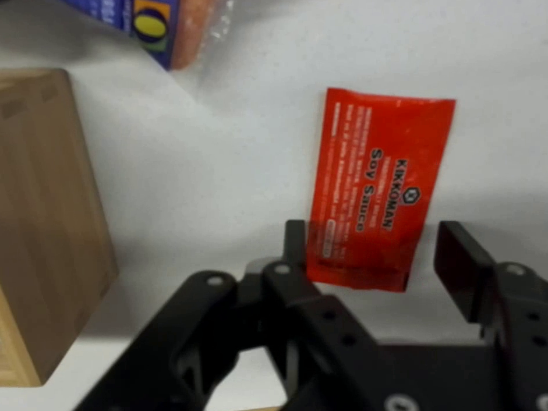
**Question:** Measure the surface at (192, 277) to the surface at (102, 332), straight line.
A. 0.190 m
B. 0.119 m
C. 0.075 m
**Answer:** B.

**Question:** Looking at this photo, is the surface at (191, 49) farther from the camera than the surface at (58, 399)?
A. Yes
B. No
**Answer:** B.

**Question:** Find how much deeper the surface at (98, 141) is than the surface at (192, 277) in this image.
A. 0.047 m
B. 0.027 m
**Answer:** A.

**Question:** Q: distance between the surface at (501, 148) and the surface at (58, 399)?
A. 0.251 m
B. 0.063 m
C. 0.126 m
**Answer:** A.

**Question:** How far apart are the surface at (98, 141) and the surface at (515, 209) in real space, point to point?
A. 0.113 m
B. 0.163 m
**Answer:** B.

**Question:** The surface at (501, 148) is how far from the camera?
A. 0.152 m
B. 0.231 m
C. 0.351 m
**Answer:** A.

